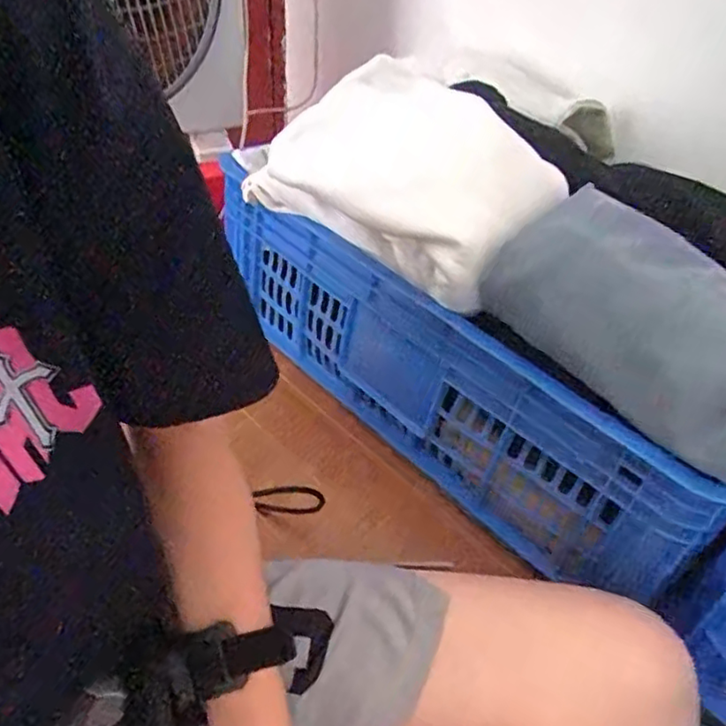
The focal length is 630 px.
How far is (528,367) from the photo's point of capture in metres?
0.480

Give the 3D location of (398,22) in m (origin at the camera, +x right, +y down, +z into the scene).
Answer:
(0.052, -0.498, 0.925)

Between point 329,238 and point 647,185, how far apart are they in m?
0.355

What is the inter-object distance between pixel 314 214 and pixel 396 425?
0.216 m

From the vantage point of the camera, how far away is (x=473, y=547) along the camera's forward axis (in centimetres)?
56.9

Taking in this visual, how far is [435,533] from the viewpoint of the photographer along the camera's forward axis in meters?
0.577

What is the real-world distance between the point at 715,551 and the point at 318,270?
1.340 feet

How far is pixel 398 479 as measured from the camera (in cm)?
62.0

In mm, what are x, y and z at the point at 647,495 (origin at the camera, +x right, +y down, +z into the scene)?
(203, 94, 451)

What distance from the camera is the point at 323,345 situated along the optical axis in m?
0.667

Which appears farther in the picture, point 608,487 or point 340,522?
point 340,522

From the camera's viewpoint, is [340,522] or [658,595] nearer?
[658,595]

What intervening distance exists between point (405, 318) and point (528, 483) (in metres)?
0.174

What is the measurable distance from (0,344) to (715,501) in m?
0.419

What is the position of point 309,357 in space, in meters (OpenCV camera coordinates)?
(-0.059, -0.006, 0.701)

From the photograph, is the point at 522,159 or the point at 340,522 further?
the point at 340,522

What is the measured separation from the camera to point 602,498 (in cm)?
48.2

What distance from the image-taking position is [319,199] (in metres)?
0.554

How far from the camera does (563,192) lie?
516 millimetres

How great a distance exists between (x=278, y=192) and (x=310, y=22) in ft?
1.865

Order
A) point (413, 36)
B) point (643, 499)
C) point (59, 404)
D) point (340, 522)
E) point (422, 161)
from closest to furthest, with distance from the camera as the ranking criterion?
point (59, 404), point (643, 499), point (422, 161), point (340, 522), point (413, 36)

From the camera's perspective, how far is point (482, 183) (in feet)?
1.637

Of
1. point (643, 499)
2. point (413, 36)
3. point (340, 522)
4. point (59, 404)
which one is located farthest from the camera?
point (413, 36)
